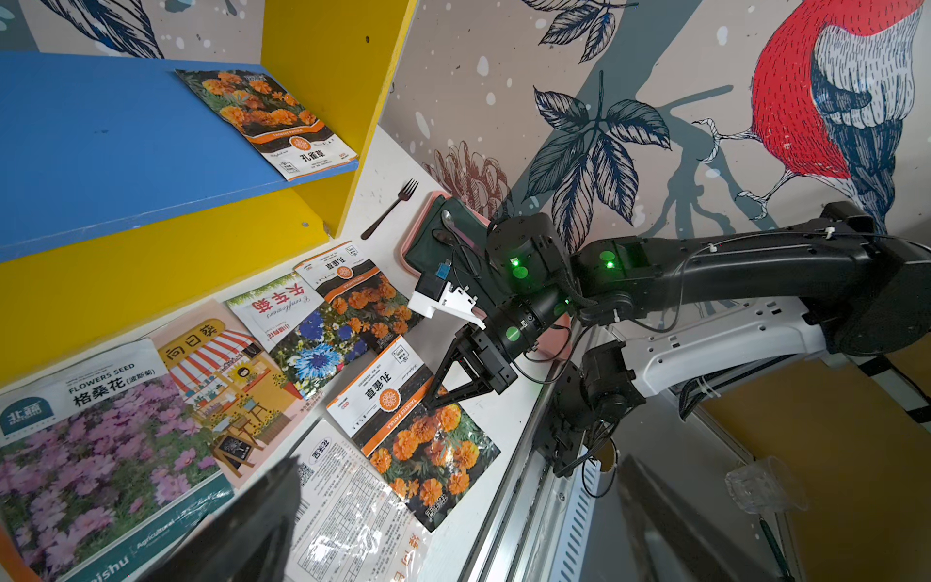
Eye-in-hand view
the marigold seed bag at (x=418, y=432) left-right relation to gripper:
Left
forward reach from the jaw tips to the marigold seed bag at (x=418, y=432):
22 centimetres
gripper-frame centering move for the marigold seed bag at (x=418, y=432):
Left: 5 centimetres, then down: 25 centimetres
